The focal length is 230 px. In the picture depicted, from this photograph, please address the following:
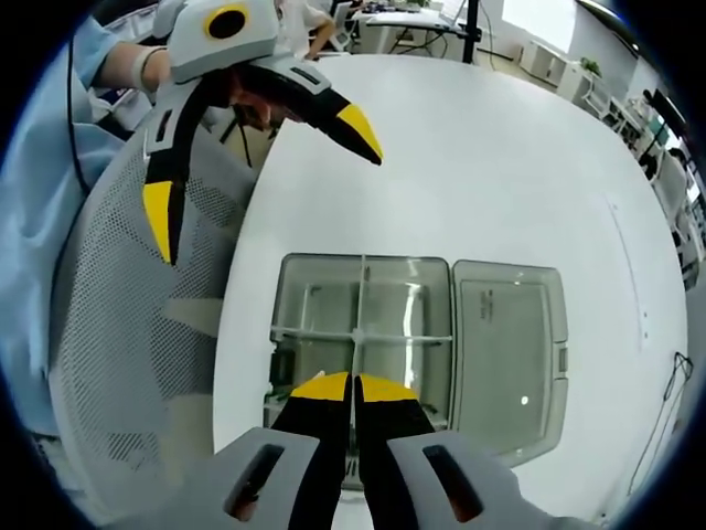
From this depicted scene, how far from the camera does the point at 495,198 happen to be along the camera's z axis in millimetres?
217

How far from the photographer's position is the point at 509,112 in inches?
11.34

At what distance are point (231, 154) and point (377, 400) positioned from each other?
28.6cm

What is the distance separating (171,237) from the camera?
0.327 ft

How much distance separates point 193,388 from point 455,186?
36.4cm

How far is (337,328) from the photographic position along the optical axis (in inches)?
7.22

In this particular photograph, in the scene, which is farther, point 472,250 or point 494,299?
point 472,250

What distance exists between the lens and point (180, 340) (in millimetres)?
193

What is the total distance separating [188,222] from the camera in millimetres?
203

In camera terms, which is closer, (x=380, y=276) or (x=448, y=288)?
(x=448, y=288)

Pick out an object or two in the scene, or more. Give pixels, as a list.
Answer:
- grey mesh chair (122, 332)

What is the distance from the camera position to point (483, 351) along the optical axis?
0.140 metres

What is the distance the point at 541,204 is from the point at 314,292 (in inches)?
11.04

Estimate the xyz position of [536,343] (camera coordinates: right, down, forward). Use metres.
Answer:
(0.145, 0.058, 0.136)

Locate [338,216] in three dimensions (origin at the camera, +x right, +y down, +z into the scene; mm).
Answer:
(-15, -52, 222)

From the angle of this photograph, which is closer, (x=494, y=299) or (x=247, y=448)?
(x=247, y=448)

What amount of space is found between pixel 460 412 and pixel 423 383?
0.136 feet

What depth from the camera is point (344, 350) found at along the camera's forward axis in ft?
0.578
